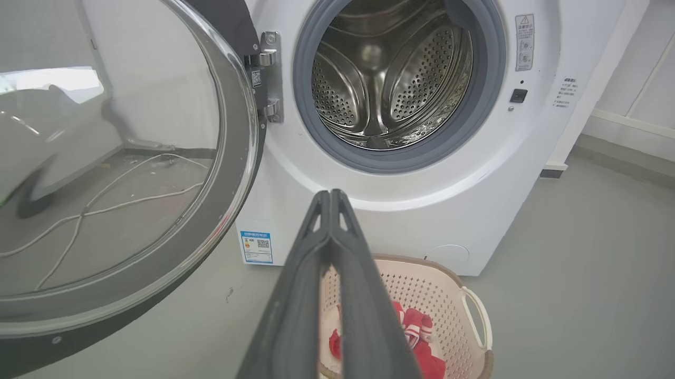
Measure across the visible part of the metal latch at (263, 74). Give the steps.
Real size ~ 12.8 cm
Endpoints: (262, 33), (265, 118)
Apparent size = sqrt((265 - 262)**2 + (118 - 33)**2) = 85 px
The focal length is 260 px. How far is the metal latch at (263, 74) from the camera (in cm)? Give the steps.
Distance = focal length * real size / apparent size = 260 * 12.8 / 85 = 39.2 cm
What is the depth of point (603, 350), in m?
0.545
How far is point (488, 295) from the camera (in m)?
0.659
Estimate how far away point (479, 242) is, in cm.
59.5
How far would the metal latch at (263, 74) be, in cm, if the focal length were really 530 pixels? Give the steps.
Distance = focal length * real size / apparent size = 530 * 12.8 / 85 = 79.8 cm
